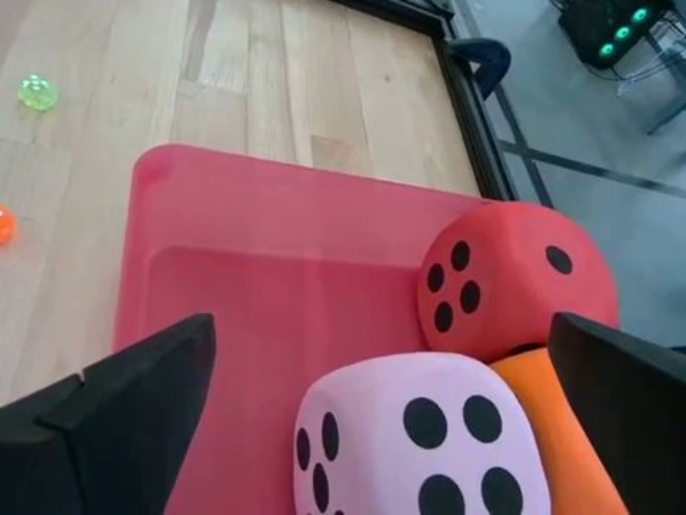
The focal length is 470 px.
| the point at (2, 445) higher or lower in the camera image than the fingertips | lower |
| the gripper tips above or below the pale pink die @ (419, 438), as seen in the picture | above |
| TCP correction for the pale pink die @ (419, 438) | 1.6 centimeters right and 6.0 centimeters down |
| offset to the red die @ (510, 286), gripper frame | 7.2 centimeters right, 3.9 centimeters down and 11.4 centimeters forward |
